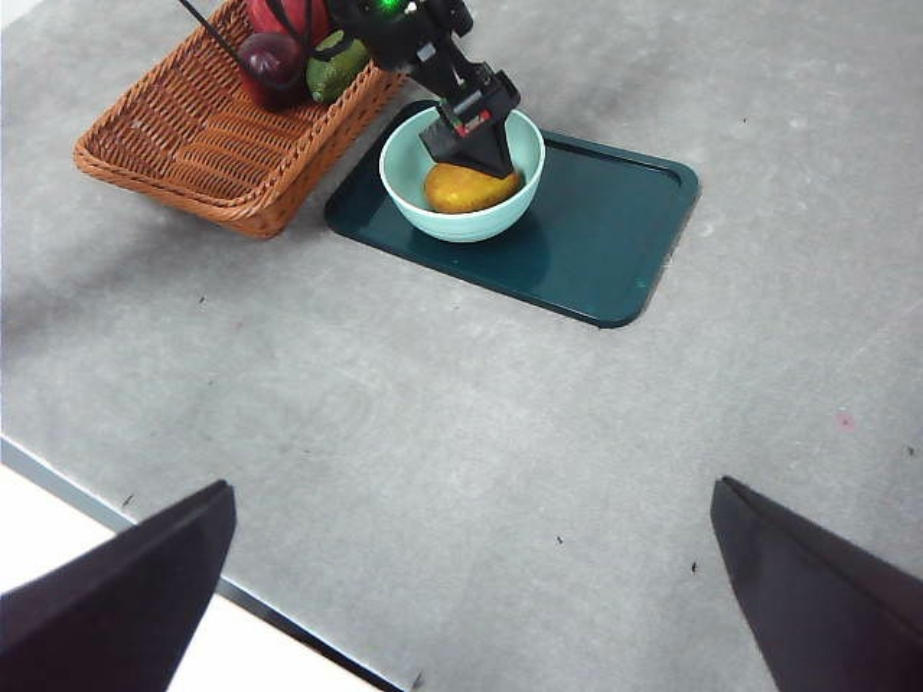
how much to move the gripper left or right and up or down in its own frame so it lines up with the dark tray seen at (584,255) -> 0.082 m right, then 0.040 m down
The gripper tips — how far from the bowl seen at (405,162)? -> ~0.407 m
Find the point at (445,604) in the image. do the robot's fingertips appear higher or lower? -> higher
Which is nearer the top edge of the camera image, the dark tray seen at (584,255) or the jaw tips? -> the dark tray seen at (584,255)
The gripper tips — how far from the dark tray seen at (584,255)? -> ~0.376 m
